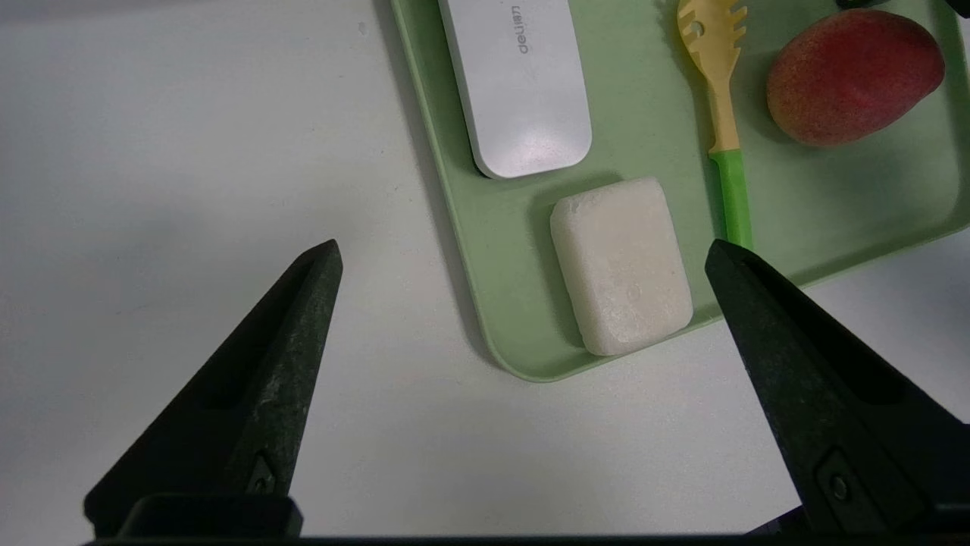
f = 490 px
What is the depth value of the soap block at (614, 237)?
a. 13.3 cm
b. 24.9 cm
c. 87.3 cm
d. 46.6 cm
b
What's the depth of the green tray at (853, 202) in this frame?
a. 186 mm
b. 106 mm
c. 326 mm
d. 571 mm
c
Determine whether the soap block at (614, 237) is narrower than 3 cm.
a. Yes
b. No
b
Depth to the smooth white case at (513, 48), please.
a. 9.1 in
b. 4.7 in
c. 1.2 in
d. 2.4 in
a
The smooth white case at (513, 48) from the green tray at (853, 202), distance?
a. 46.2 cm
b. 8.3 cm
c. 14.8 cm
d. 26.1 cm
d
